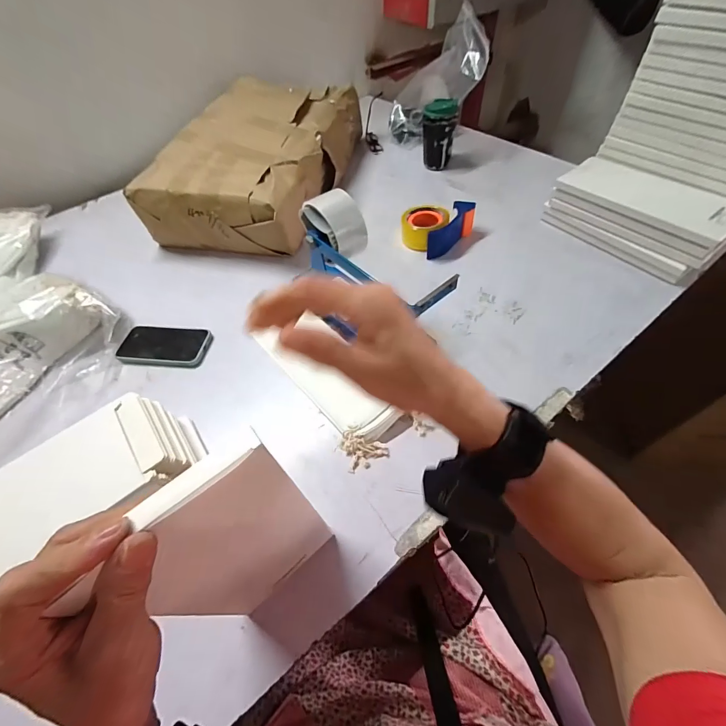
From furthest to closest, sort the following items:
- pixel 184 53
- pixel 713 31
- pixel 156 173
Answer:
pixel 184 53, pixel 156 173, pixel 713 31

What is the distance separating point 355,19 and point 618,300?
134.1 cm

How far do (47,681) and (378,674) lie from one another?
0.438m

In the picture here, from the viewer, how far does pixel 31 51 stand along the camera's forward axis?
0.850m

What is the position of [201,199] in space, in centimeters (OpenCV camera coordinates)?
(-30.8, -31.1, 66.8)

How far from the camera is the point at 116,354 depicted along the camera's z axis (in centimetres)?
61.9

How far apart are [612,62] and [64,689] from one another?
1.810 metres

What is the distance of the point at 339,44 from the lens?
127.7 centimetres

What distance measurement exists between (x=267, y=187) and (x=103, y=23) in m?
0.864

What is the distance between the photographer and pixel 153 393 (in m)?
0.578

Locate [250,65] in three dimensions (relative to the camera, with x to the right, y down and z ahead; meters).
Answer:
(-0.412, -1.089, 1.284)

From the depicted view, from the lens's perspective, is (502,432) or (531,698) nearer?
(502,432)

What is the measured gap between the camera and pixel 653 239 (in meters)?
0.607

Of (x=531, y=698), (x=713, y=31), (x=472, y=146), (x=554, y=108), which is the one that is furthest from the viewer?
(x=554, y=108)

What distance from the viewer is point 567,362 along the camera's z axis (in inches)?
21.43

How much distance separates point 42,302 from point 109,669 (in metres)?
0.632

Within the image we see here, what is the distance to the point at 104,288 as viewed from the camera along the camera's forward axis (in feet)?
2.565

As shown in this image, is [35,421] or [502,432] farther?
[35,421]

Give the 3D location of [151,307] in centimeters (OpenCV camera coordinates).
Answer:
(-46.2, -12.1, 76.6)

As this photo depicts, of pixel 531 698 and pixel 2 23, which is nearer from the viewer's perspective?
pixel 531 698

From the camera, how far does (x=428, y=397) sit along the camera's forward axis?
0.675ft

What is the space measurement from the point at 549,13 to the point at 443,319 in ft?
5.152

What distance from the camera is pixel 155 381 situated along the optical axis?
595mm
